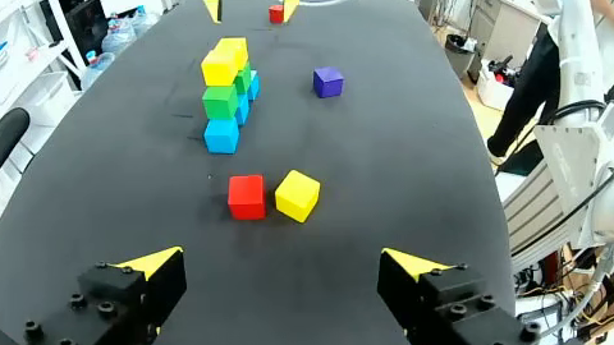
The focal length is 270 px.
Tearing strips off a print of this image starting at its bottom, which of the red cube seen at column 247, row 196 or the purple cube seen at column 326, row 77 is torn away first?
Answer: the red cube
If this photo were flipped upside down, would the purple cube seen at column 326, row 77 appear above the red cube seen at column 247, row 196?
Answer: no
